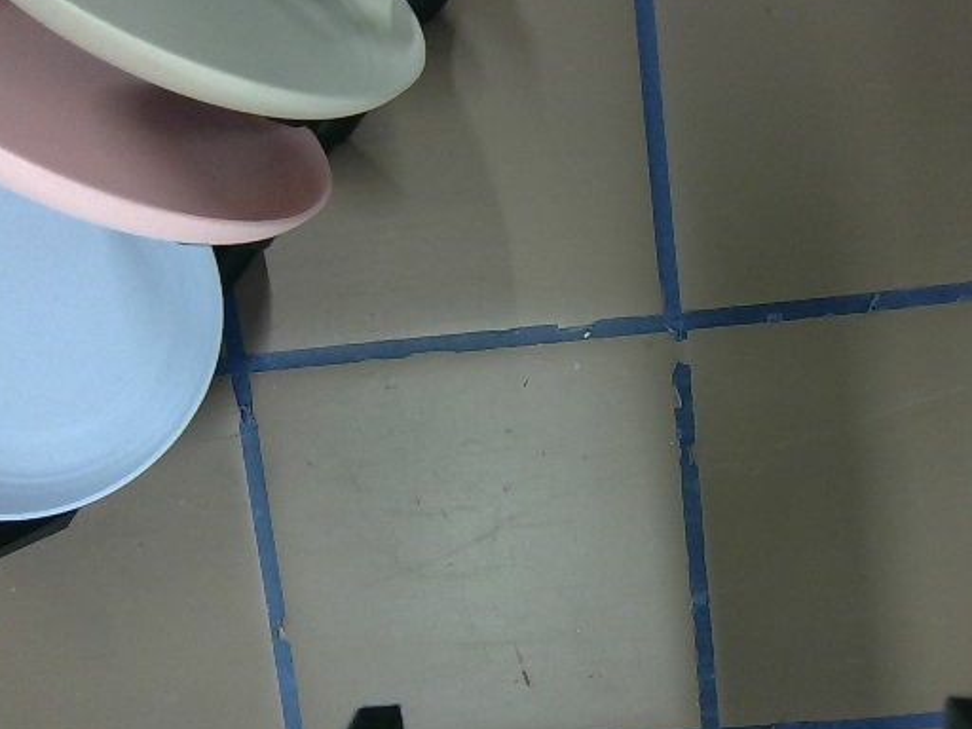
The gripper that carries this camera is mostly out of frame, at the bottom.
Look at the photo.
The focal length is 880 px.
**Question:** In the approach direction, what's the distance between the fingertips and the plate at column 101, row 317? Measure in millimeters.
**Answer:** Estimated 317 millimeters.

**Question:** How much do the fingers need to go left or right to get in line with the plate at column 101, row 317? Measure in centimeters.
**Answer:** Should be 27.9 centimeters left.

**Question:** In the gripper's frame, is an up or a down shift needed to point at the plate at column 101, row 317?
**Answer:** Shift up.

